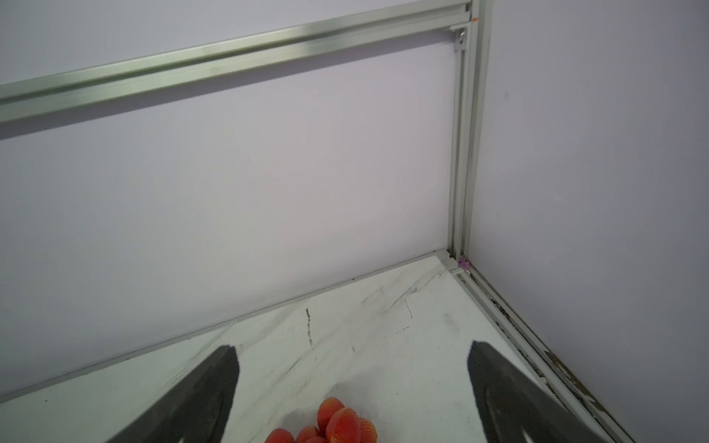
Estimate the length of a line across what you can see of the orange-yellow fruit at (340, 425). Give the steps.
Actual span ≈ 3.4 cm
Endpoints: (327, 425), (360, 425)
Apparent span = 360 - 327 = 33 px
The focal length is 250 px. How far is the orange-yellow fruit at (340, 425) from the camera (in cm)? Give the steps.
Depth = focal length · actual span / apparent span = 250 · 3.4 / 33 = 25.8 cm
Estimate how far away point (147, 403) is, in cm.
37.4
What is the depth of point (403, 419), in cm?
30.7
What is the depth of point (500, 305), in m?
0.453
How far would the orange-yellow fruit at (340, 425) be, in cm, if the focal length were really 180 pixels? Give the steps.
Depth = focal length · actual span / apparent span = 180 · 3.4 / 33 = 18.5 cm
